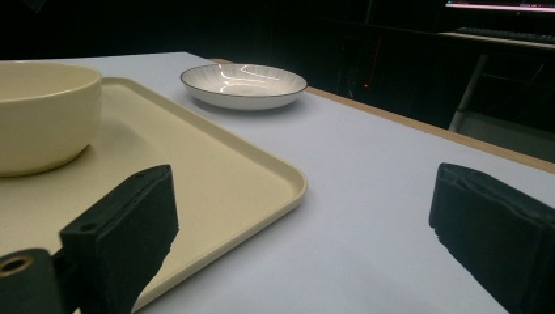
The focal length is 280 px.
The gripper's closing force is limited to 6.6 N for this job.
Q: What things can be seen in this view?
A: A cream bowl on a cream tray, a white dish with a dark rim, a white-topped table and two dark gripper fingers.
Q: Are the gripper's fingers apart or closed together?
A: Apart, with the gripper open
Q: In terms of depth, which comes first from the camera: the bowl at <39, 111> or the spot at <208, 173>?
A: the bowl at <39, 111>
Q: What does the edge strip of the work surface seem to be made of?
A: Wood, or something wood-like
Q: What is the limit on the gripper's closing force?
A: 6.6 N
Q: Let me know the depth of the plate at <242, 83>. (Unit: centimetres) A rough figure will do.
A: 46 cm
